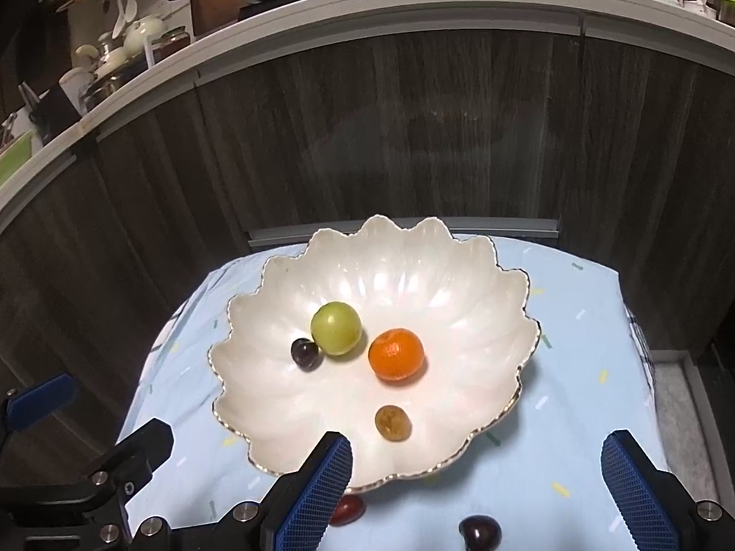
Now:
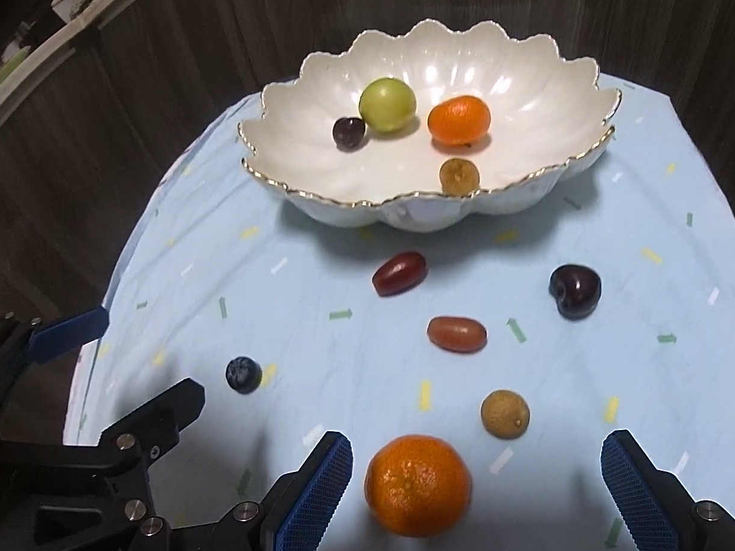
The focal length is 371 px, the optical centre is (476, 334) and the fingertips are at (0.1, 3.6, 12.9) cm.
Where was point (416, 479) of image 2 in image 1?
out of view
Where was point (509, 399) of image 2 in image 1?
out of view
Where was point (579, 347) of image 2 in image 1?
out of view
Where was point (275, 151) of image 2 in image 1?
[242, 374]
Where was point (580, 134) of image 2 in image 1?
[505, 367]
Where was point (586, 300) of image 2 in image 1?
[488, 545]
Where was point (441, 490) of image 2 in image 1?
out of view
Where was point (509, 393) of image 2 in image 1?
out of view
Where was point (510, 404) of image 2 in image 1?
out of view
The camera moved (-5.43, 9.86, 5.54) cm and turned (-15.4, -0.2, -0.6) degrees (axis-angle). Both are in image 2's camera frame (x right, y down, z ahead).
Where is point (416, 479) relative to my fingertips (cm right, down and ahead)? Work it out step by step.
Match in image 1: out of view, so can't triangulate
Estimated depth ~ 13.8 cm
Right of the camera ~ -2.4 cm
Down from the camera ~ 5.8 cm
Offset = (right, down, depth) - fingertips = (-2.4, 5.8, 13.8) - (0.1, 3.6, 12.9) = (-2.5, 2.2, 0.9) cm
Between the fingers? no
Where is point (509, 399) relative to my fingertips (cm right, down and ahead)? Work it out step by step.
Match in image 1: out of view, so can't triangulate
Estimated depth ~ 16.8 cm
Right of the camera = (x - centre x) * depth / focal length = (509 - 476) * 16.8 / 371 = 1.5 cm
Down from the camera = (y - centre y) * depth / focal length = (399 - 334) * 16.8 / 371 = 2.9 cm
Offset = (right, down, depth) - fingertips = (1.5, 2.9, 16.8) - (0.1, 3.6, 12.9) = (1.4, -0.7, 3.9) cm
Between the fingers? no
